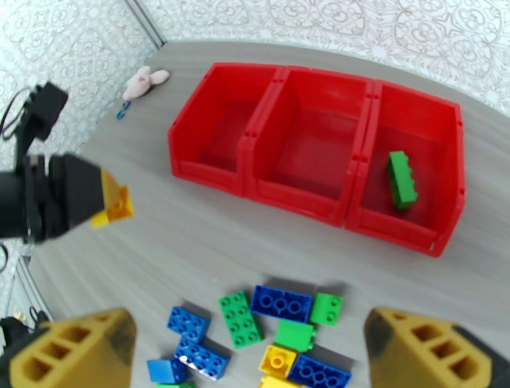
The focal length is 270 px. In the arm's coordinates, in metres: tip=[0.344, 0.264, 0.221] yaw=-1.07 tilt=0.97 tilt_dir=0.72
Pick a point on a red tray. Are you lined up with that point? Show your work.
Red tray: at (287, 194)
Where the gripper would land if lowered vertically: (309, 319)
Offset right in the image: about -0.013 m
Offset up in the image: about 0.134 m
Image right, in the arm's axes = (cos(yaw), sin(yaw)) = (cos(-1.07), sin(-1.07)) = (0.480, -0.877)
Image up, in the arm's axes = (-sin(yaw), cos(yaw)) = (0.877, 0.480)
Move = offset right * image right + offset up * image up = -0.013 * (0.480, -0.877) + 0.134 * (0.877, 0.480) = (0.111, 0.076) m
New position = tip + move = (0.344, 0.264) + (0.111, 0.076) = (0.455, 0.340) m
Length of the move = sqrt(0.111^2 + 0.076^2) = 0.135 m
Lined up (within 0.02 m)? 0.135 >= 0.02, so no
